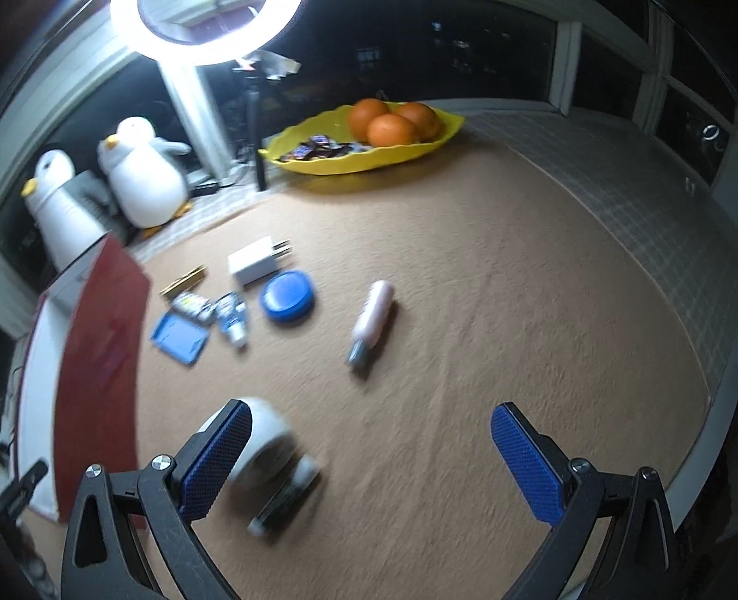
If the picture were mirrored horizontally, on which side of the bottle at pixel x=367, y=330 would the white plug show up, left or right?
right
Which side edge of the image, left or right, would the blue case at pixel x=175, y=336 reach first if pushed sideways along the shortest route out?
left
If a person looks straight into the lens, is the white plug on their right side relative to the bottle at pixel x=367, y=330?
yes
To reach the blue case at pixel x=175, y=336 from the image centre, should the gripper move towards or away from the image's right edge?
away from
